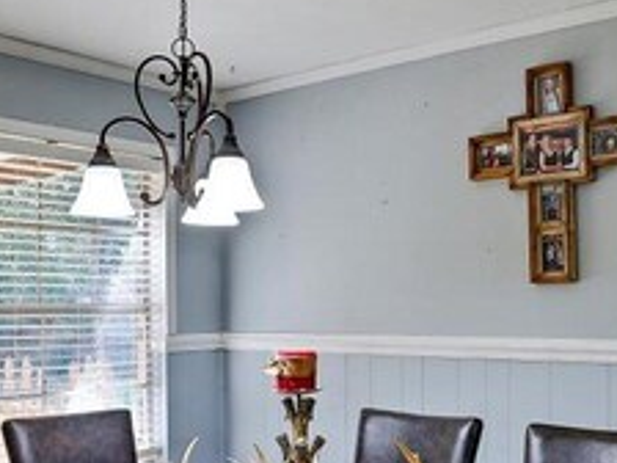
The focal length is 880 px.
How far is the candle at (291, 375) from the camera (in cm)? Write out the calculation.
Edge pixels: (265, 370), (318, 369)
Physical span ≈ 12.6 cm
Apparent span = √((318 − 265)² + (370 − 369)²) = 53 px
Depth = focal length × physical span / apparent span = 880 × 12.6 / 53 = 209.2 cm
